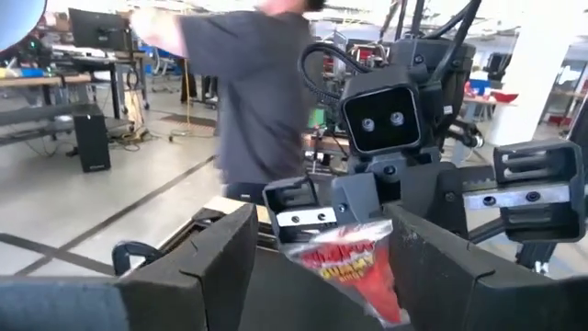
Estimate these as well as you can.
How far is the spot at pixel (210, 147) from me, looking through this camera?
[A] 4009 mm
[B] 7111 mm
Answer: [A] 4009 mm
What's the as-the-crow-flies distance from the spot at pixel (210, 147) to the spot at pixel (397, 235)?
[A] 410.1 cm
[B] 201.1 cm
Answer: [A] 410.1 cm
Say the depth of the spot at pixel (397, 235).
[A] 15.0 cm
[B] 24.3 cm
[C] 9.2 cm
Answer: [C] 9.2 cm
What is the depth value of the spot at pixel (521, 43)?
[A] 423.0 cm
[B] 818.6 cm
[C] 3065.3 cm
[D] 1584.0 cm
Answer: [A] 423.0 cm
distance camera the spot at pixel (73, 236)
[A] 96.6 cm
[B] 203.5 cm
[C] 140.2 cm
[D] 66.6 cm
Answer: [B] 203.5 cm
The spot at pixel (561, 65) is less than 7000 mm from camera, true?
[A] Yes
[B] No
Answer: [A] Yes
